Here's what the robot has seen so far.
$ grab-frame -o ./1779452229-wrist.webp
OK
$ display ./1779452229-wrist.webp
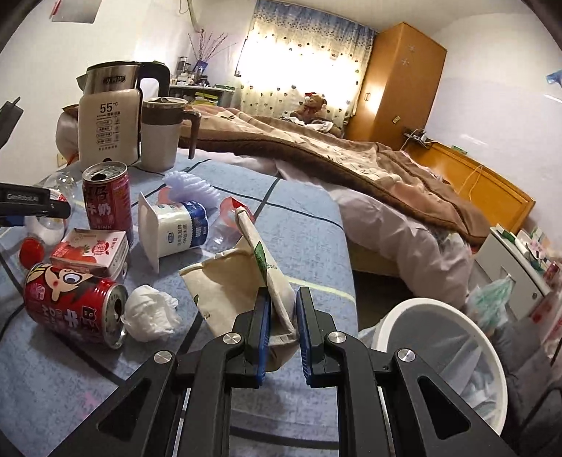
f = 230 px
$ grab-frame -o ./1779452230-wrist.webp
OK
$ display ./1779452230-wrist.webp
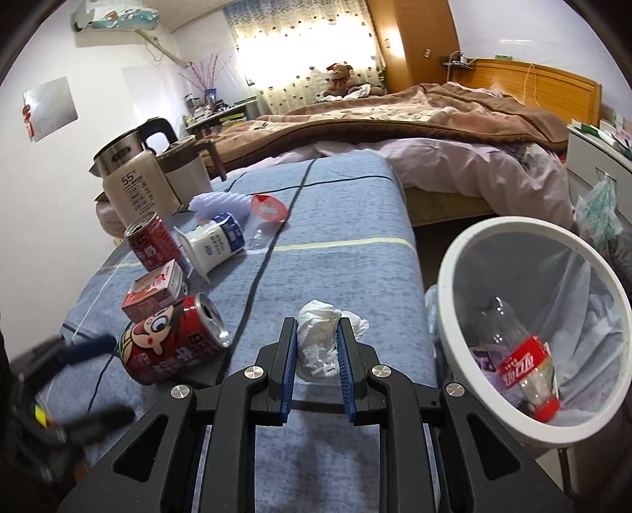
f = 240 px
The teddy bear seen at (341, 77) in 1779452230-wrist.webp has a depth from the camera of 1947 mm.
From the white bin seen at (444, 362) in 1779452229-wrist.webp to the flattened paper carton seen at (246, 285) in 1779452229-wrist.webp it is 332 mm.
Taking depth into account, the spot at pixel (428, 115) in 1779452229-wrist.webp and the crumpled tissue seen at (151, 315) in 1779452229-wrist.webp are 2516 mm apart.
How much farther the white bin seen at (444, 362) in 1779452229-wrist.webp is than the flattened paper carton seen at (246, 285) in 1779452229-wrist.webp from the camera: 97 mm.
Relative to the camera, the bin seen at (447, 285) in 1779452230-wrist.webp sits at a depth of 169 mm.
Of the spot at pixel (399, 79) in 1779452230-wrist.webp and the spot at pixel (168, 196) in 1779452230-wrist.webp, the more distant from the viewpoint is the spot at pixel (399, 79) in 1779452230-wrist.webp.
